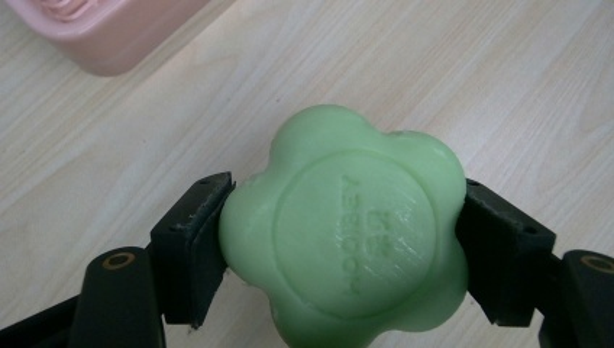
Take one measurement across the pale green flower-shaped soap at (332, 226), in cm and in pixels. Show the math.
Physical size ~ 5.6 cm
Edge pixels: (220, 228), (453, 224)
Apparent size = sqrt((453 - 220)**2 + (228 - 224)**2) = 233 px
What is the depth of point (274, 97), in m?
0.164
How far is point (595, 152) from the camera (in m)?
0.170
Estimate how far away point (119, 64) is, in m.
0.155
